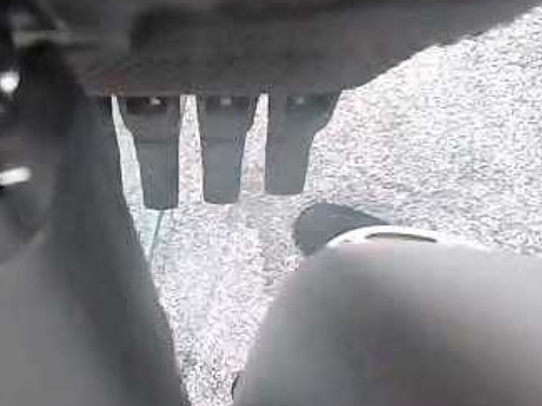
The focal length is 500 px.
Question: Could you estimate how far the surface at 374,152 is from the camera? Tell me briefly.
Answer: Somewhere near 62.8 centimeters.

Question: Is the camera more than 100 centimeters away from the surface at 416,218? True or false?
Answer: false

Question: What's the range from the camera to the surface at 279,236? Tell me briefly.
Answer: About 64.9 centimeters.

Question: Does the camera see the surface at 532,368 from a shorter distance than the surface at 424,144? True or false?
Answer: true

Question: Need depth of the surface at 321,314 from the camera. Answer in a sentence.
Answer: Its depth is about 9.3 centimeters.

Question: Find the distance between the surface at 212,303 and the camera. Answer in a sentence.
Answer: Its depth is about 66.2 centimeters.

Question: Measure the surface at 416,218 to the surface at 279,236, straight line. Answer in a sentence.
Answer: I get 15.9 centimeters.

